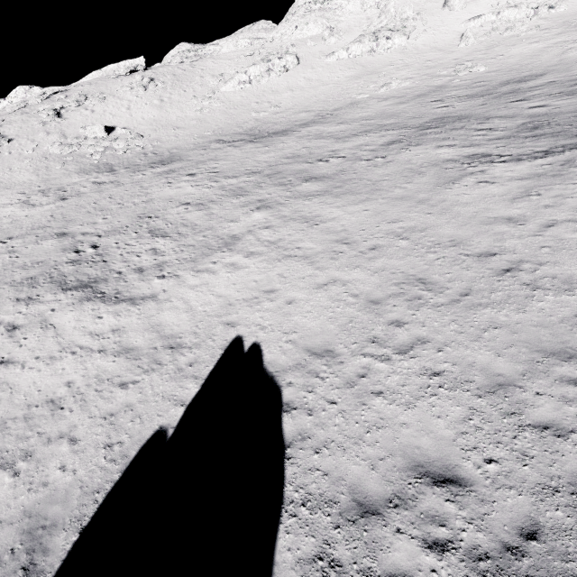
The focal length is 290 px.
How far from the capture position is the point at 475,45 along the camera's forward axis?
3578 centimetres

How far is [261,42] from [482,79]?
125ft

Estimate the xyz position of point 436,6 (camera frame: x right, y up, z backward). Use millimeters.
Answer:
(22024, 41840, -42844)

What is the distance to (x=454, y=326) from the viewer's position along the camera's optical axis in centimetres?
824

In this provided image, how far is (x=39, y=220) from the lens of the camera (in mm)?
21703

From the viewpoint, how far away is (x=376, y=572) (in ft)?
16.7

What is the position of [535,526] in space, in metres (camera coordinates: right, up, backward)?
(4.20, -4.05, -4.91)

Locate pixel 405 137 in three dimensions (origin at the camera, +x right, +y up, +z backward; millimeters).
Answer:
(8208, 10616, -20281)

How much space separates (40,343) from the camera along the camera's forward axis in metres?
12.1

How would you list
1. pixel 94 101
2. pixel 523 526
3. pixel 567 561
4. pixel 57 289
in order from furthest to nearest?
pixel 94 101 → pixel 57 289 → pixel 523 526 → pixel 567 561

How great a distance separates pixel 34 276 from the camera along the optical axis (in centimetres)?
1581

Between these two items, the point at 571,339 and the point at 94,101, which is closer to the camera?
the point at 571,339

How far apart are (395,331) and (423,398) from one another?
2.18 metres

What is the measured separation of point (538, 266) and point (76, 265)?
2081 cm

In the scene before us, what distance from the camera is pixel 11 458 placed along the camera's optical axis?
338 inches

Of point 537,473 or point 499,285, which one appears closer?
point 537,473

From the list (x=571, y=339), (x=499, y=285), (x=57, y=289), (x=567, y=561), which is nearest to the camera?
(x=567, y=561)

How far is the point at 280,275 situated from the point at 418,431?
7745 mm

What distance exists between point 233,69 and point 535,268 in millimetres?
51764

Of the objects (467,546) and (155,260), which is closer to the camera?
(467,546)

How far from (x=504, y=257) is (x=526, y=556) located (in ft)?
26.1

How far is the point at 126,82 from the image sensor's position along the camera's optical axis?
4366 cm

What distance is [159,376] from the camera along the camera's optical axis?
9.99 m
